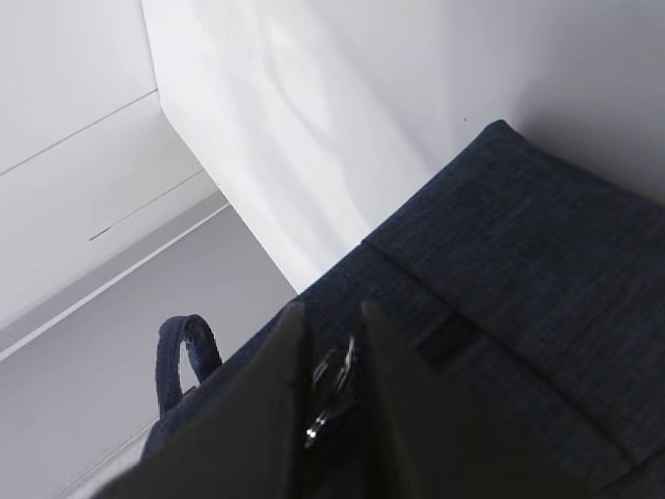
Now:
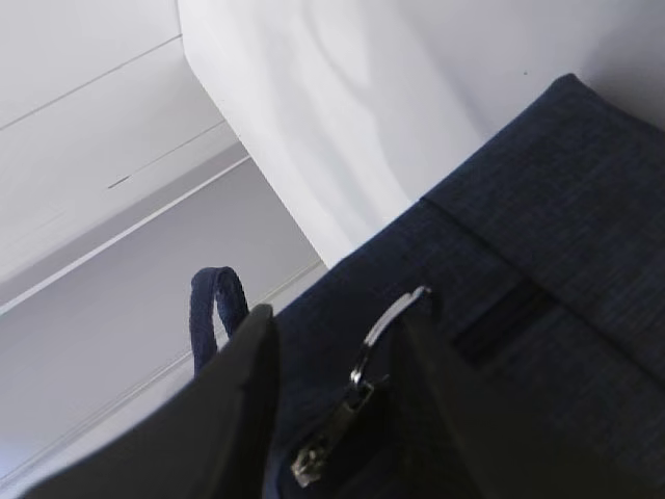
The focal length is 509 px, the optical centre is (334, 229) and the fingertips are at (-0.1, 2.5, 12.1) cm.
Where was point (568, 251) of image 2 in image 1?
[493, 284]
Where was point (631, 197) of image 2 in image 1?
[551, 232]
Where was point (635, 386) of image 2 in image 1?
[555, 410]
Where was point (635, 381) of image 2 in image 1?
[555, 405]
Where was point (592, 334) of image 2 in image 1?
[514, 361]
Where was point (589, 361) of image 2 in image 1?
[512, 387]
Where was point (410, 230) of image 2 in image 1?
[352, 271]
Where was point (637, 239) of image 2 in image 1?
[556, 271]
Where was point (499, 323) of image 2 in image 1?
[430, 355]
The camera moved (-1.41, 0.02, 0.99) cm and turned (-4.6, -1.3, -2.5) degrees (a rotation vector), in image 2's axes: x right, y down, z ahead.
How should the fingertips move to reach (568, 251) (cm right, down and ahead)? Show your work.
Match in image 1: (493, 284)
Lens distortion: small
Corrected for the turn = (493, 284) rotated by (4.6, 1.3, 2.5) degrees = (503, 250)
Disparity in x = 503 - 568 = -65 px
Pixels from centre = 503 - 334 = 169 px
Depth = (focal length · move right - pixels from centre · move ahead) / disparity = (509 · (-1.41) - 169 · 0.99) / (-65) = (-717.69 - 167.31) / (-65) = -885 / (-65) = 13.6 cm
Right of the camera = (x - centre x) · depth / focal length = (568 - 334) · 13.6 / 509 = 6.3 cm
Down from the camera = (y - centre y) · depth / focal length = (251 - 229) · 13.6 / 509 = 0.6 cm
Offset = (right, down, depth) - fingertips = (6.3, 0.6, 13.6) - (-0.1, 2.5, 12.1) = (6.4, -1.9, 1.5) cm
Between the fingers? no
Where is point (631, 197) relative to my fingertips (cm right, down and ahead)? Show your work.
Match in image 1: (551, 232)
Lens distortion: small
Corrected for the turn = (551, 232) rotated by (4.6, 1.3, 2.5) degrees = (566, 201)
Disparity in x = 566 - 631 = -65 px
Pixels from centre = 566 - 334 = 232 px
Depth = (focal length · move right - pixels from centre · move ahead) / disparity = (509 · (-1.41) - 232 · 0.99) / (-65) = (-717.69 - 229.68) / (-65) = -947.37 / (-65) = 14.6 cm
Right of the camera = (x - centre x) · depth / focal length = (631 - 334) · 14.6 / 509 = 8.5 cm
Down from the camera = (y - centre y) · depth / focal length = (197 - 229) · 14.6 / 509 = -0.9 cm
Offset = (right, down, depth) - fingertips = (8.5, -0.9, 14.6) - (-0.1, 2.5, 12.1) = (8.6, -3.4, 2.5) cm
Between the fingers? no
